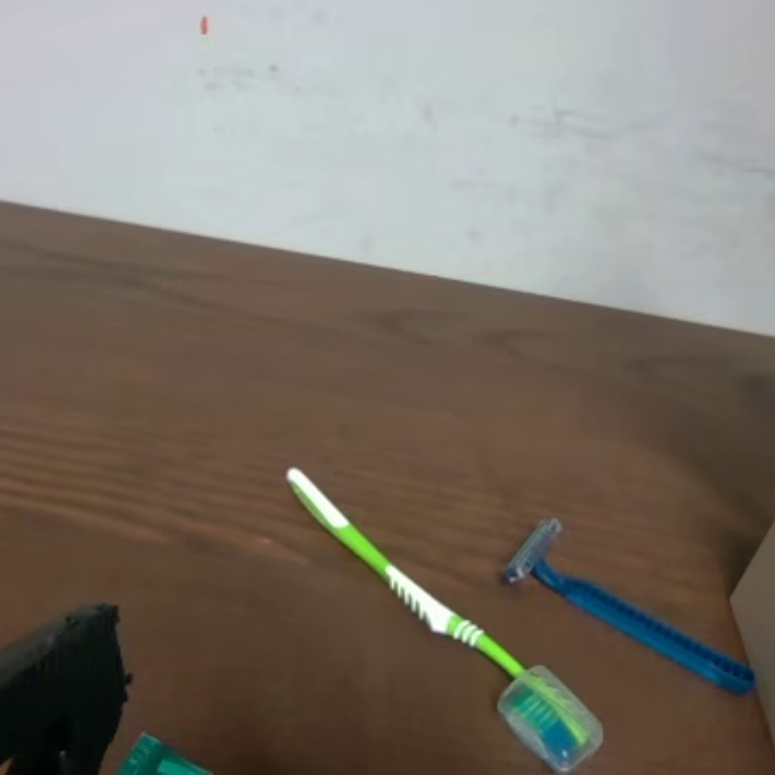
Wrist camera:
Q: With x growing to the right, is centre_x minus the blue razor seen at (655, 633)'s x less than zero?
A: yes
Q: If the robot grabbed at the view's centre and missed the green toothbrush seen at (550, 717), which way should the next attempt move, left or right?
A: right
